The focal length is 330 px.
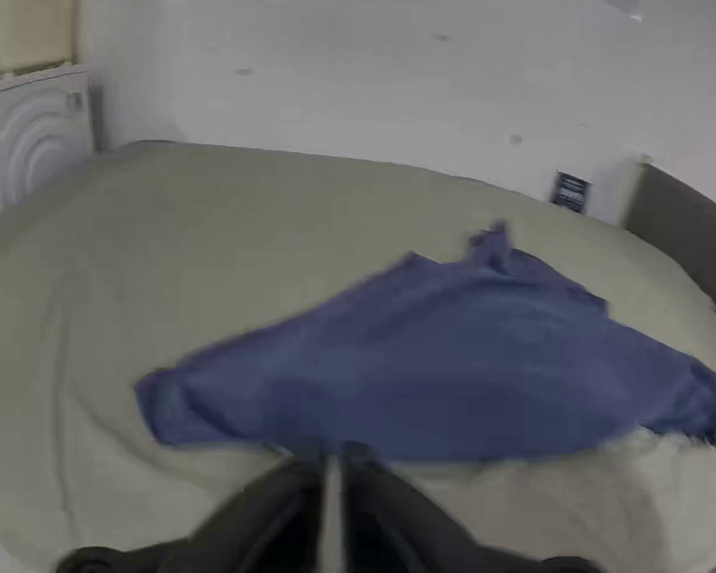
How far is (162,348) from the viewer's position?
27.9 centimetres

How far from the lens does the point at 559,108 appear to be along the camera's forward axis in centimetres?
98.5

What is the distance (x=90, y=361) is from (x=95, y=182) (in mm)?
626

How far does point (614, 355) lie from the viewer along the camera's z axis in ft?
1.163

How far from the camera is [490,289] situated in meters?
0.418

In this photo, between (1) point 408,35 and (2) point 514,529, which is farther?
(1) point 408,35

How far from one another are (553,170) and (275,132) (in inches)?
41.99

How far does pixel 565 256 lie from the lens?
0.645 metres

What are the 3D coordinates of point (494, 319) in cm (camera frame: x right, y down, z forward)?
(16.2, 3.8, 37.1)

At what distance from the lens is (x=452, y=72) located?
3.116 ft

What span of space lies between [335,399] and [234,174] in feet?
2.121

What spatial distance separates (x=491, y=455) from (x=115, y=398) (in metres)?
0.326

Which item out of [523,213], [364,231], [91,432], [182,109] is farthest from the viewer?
[182,109]

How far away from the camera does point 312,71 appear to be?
3.126 ft

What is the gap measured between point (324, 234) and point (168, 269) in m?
0.241

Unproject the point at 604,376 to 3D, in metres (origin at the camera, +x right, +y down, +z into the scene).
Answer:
(0.301, 0.103, 0.320)

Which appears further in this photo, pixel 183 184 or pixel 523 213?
pixel 523 213

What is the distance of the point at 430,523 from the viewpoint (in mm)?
62

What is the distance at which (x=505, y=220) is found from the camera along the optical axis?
762 millimetres

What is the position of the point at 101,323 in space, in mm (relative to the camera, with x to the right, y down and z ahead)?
(-278, 36, 286)

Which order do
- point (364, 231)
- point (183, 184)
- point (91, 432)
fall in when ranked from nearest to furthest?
point (91, 432)
point (364, 231)
point (183, 184)

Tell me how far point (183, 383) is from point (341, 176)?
695 mm

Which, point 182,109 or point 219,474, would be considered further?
point 182,109
